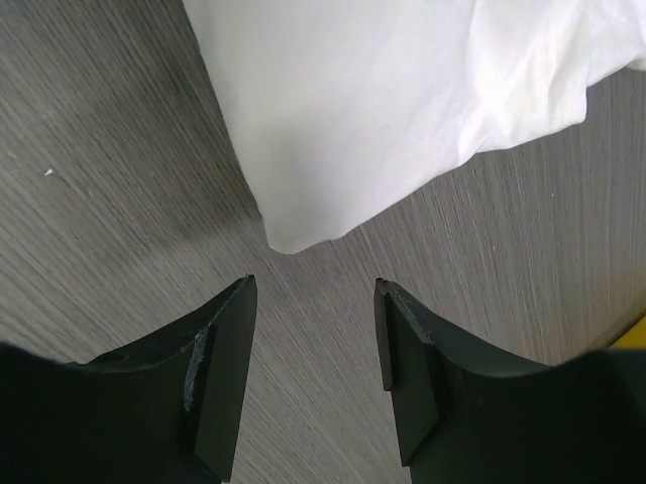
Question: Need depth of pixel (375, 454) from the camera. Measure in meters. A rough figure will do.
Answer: The camera is 0.31 m from pixel (375, 454).

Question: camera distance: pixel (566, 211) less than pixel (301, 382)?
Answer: No

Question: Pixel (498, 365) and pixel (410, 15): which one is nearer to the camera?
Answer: Pixel (498, 365), by the look of it.

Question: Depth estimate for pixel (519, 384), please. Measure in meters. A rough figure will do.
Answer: Pixel (519, 384) sits about 0.04 m away.

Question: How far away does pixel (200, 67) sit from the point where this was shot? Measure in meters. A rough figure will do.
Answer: About 0.16 m.

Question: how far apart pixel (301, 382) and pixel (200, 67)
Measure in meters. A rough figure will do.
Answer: roughly 0.18 m

